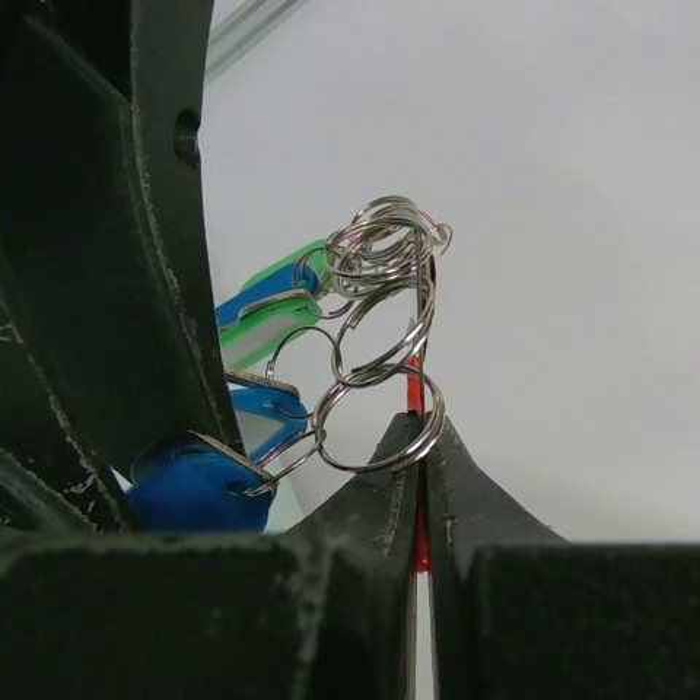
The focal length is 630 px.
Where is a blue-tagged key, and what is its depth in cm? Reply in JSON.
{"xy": [194, 480], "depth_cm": 11.3}
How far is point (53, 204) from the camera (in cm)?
9.2
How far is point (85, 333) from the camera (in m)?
0.10
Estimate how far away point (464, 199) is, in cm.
66.8
